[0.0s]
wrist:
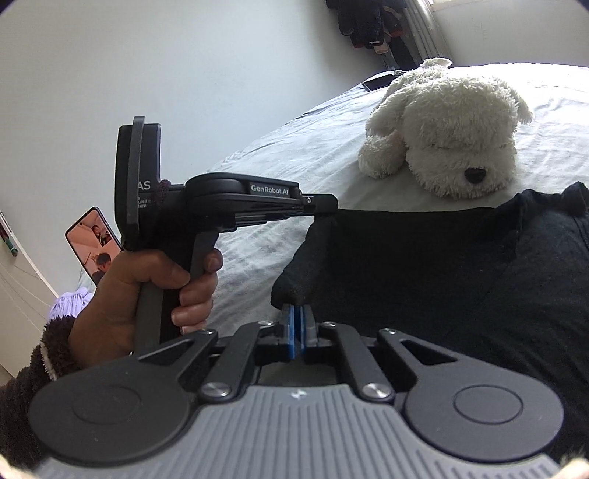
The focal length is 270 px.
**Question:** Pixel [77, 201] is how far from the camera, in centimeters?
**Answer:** Pixel [77, 201] sits about 116.2 cm away.

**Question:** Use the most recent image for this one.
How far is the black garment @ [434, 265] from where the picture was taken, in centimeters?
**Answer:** Close to 15.6 cm.

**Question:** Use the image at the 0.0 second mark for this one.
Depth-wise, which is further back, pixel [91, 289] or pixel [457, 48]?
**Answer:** The more distant is pixel [457, 48].

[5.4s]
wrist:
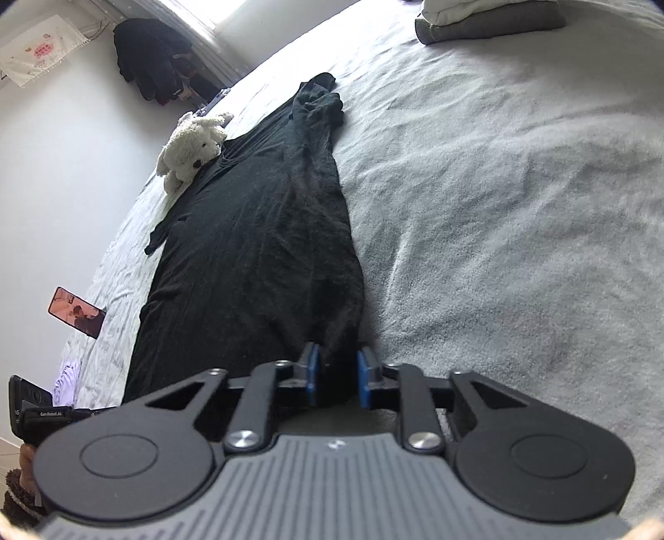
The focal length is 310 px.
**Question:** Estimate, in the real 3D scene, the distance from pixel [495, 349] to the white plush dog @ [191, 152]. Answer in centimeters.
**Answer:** About 66.7 cm, straight-line.

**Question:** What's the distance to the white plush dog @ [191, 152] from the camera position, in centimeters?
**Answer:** 57.9 cm.

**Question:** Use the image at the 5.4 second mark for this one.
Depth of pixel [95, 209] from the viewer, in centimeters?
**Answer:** That's 158.6 cm.

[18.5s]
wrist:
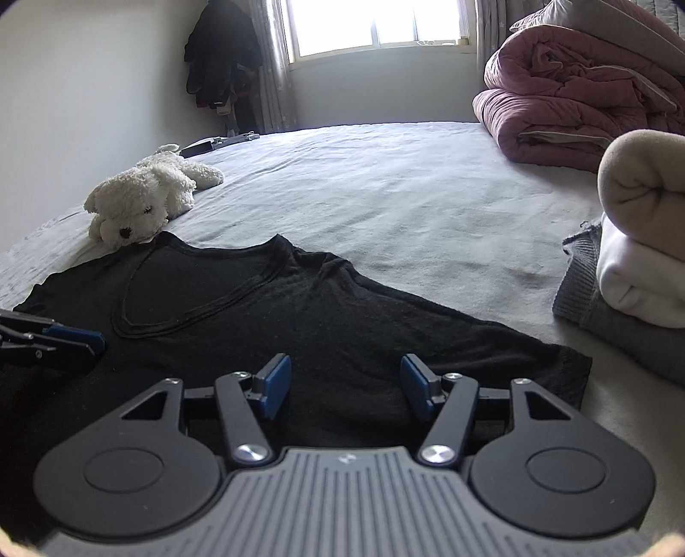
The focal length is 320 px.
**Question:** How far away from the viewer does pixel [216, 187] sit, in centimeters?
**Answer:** That's 57.7 cm.

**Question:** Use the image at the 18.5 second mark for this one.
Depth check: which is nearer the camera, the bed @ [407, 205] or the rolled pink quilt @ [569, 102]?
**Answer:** The bed is the nearer one.

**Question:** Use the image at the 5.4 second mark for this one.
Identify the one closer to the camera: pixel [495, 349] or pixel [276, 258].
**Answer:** Pixel [495, 349] sits closer.

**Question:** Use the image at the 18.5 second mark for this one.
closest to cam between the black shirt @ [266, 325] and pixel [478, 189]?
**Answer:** The black shirt @ [266, 325] sits closer.

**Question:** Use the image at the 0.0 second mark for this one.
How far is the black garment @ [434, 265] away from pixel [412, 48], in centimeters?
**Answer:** I'd say 240.1 cm.

